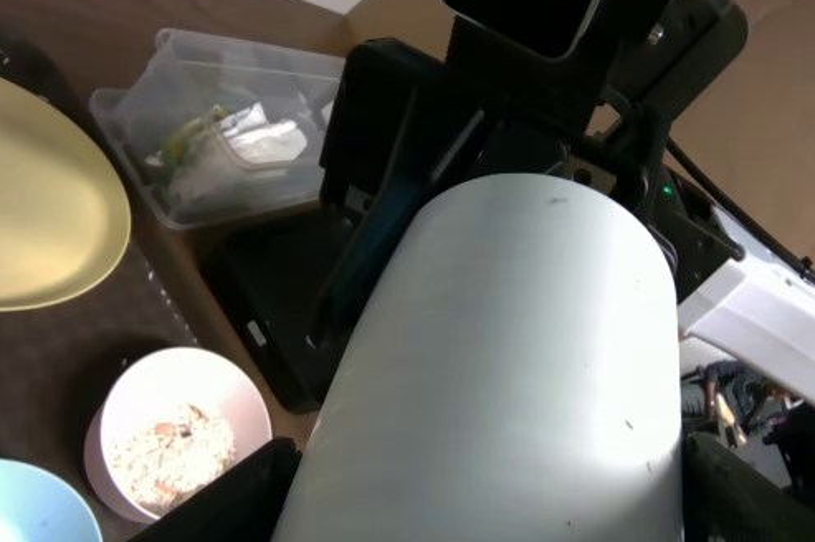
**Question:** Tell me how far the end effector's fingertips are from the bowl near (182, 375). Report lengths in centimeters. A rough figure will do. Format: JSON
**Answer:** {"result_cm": 36}

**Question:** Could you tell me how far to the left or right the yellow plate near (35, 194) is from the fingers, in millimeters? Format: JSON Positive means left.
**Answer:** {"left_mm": 318}

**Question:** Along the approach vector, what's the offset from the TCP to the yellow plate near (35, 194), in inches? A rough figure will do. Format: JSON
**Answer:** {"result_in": 12}

